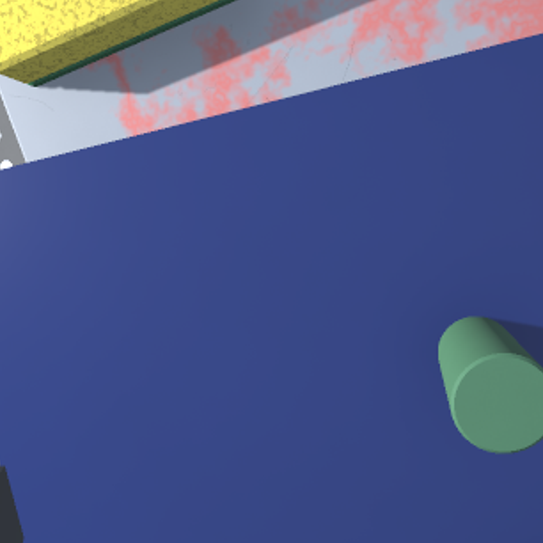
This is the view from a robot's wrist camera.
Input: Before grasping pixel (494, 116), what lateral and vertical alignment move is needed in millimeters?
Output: 80 millimeters right / 23 millimeters up
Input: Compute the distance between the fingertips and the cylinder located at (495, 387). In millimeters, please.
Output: 113 millimeters
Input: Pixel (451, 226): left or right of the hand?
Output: right
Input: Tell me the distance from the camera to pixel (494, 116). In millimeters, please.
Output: 253 millimeters
